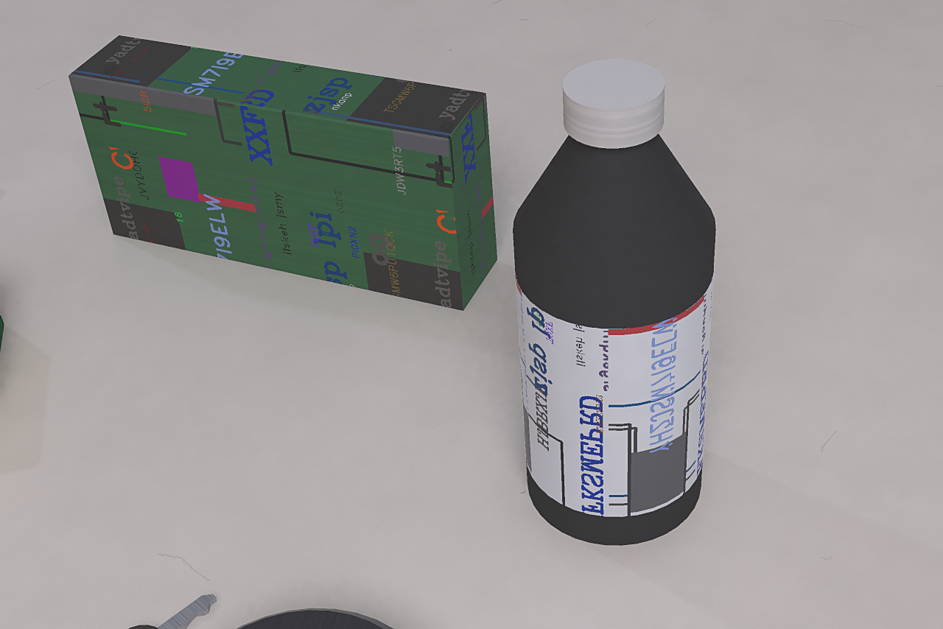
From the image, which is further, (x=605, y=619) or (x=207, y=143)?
(x=207, y=143)

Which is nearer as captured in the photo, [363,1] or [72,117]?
[72,117]

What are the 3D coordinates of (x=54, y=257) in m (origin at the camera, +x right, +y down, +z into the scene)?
(-0.197, -0.027, 0.641)

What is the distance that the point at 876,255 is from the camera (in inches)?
23.64

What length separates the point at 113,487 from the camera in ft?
1.706

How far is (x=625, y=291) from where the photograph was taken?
0.409 metres

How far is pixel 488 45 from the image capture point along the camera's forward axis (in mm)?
777

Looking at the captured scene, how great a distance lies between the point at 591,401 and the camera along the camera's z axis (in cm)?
43.9

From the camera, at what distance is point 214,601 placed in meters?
0.472

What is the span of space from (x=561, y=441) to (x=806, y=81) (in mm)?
345

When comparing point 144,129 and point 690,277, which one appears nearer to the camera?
point 690,277

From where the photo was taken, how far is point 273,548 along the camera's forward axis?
1.609ft

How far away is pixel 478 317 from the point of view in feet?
1.920

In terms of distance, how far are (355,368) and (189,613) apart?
0.445 feet

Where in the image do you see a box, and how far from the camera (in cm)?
(293, 166), 57.7 cm

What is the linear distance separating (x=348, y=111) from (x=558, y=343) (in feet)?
0.572

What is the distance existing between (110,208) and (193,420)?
0.475 feet

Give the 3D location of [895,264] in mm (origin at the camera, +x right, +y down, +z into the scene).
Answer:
(186, -22, 595)
